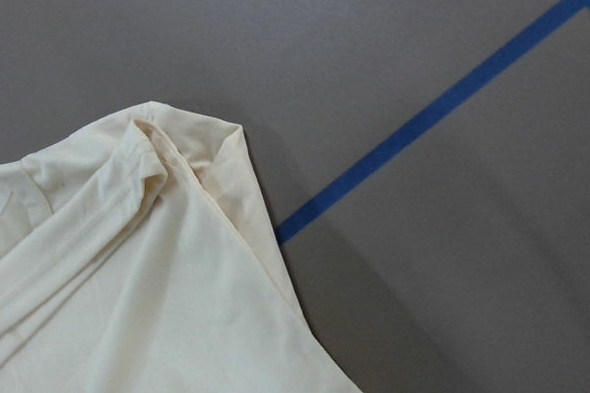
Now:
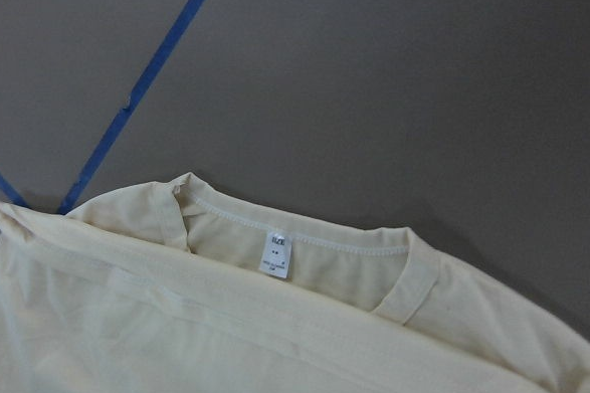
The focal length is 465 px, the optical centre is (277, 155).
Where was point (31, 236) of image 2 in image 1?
out of view
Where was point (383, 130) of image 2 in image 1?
out of view
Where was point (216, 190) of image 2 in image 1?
out of view
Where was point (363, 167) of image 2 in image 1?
out of view
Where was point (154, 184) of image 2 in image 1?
out of view
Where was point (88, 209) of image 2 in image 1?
out of view
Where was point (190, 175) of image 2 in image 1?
out of view
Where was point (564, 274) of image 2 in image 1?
out of view
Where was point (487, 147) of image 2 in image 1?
out of view
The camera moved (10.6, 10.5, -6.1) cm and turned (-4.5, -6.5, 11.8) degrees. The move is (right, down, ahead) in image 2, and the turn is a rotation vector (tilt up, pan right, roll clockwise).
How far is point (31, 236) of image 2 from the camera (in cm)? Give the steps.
Same point in image 1: out of view, so can't triangulate
Depth ≈ 37.2 cm
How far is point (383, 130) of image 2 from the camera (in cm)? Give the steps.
Same point in image 1: out of view, so can't triangulate
Depth ≈ 27.4 cm
